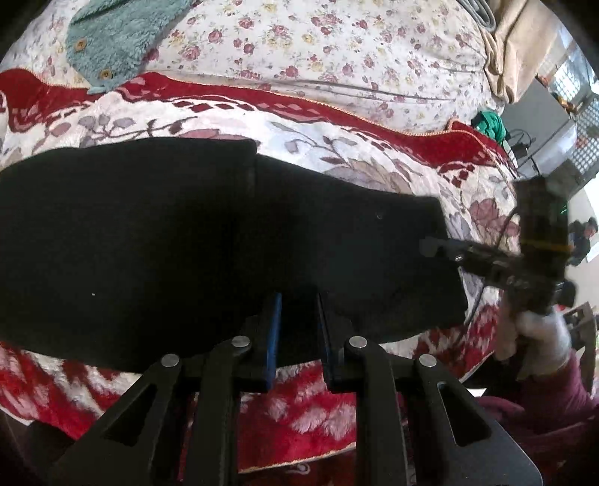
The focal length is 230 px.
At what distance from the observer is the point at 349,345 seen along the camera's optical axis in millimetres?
75

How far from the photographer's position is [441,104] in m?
0.443

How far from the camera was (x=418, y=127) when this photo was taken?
0.478 metres

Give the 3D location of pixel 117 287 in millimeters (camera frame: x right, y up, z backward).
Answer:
(-100, -24, -99)

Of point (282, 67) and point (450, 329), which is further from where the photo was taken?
point (282, 67)

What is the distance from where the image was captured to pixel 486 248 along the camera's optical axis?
0.146m

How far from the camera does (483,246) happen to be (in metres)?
0.148

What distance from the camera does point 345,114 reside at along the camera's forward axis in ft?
1.328

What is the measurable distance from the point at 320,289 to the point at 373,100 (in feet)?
1.519

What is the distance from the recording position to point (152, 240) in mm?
113

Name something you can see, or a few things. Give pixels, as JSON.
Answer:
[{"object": "flowered quilt", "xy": [318, 45]}]

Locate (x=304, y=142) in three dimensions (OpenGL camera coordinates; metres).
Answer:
(0.010, 0.122, -0.256)

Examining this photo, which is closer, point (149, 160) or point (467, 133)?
point (149, 160)

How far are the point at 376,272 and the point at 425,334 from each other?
105mm

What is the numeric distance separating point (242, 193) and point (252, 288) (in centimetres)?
5.7

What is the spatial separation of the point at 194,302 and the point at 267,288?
41mm

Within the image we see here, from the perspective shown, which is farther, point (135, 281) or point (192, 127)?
point (192, 127)

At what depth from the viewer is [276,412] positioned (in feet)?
0.394
